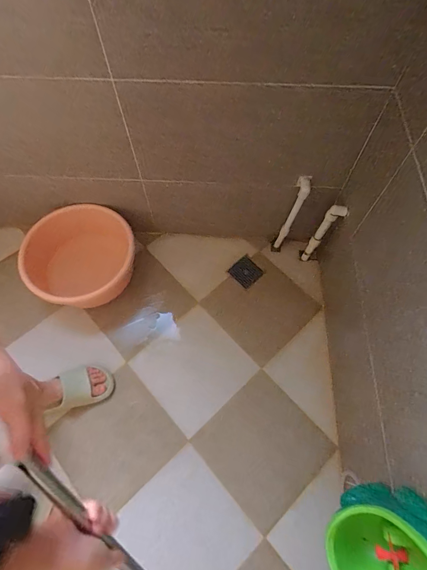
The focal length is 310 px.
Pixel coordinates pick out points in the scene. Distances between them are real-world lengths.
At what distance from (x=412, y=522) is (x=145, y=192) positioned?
3.196ft

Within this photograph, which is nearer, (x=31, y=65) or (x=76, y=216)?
(x=31, y=65)

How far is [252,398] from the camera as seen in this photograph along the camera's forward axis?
0.957m

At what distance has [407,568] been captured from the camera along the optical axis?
0.520 meters

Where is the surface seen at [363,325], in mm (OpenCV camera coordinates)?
(462, 124, 964)

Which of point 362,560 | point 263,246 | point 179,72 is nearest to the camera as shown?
point 362,560

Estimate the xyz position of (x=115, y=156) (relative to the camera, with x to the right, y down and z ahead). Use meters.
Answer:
(-0.277, -0.361, 0.886)

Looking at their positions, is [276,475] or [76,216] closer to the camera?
[276,475]

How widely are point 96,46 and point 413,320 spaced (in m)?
1.011

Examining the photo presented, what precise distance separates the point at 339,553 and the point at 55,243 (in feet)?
3.467

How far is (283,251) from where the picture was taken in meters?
1.113

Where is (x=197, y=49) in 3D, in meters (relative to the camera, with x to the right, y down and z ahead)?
(-0.031, -0.442, 0.593)

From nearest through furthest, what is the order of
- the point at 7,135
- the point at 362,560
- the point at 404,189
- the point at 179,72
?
the point at 362,560 → the point at 179,72 → the point at 404,189 → the point at 7,135

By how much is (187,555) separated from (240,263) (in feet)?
2.776

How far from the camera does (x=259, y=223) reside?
3.620 ft

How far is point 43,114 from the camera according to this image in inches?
31.04

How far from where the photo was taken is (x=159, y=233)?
115.0 cm

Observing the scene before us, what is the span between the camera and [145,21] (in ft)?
1.897

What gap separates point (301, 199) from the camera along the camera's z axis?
953 mm

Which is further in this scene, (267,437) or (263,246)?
(263,246)

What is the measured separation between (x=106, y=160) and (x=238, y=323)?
25.32 inches

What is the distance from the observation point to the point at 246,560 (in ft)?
2.529

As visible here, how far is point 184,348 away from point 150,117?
27.06 inches
